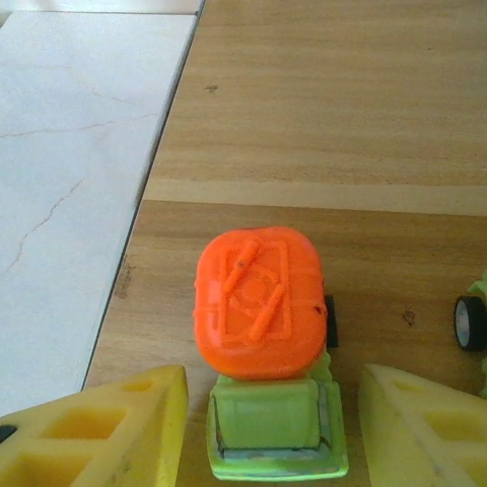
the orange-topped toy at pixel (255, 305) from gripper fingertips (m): 0.032
